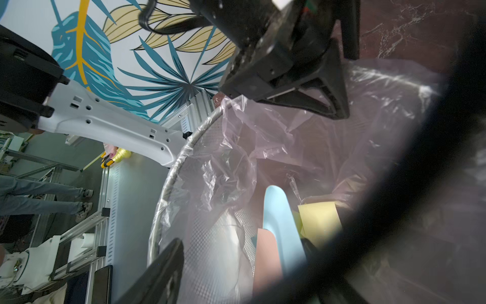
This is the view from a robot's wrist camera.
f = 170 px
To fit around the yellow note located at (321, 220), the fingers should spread 5.3 centimeters.
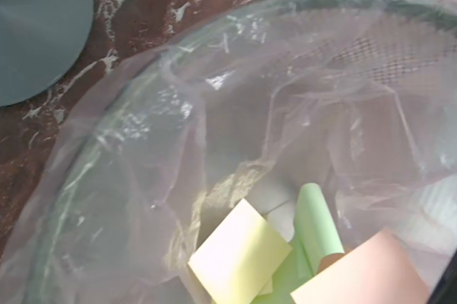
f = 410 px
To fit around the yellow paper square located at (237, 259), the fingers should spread 7.0 centimeters.
